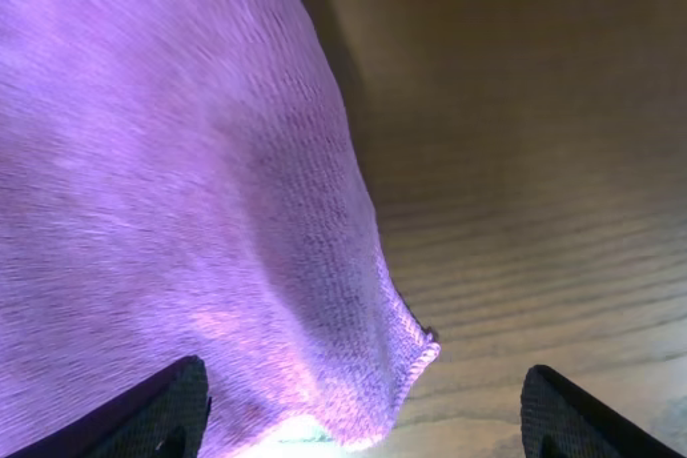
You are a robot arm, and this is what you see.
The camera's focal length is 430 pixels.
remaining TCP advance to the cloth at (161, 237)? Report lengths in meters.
0.054 m
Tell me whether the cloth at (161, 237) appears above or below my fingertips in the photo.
above
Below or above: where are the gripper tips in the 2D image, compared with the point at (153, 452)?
above
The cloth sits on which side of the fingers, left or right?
left
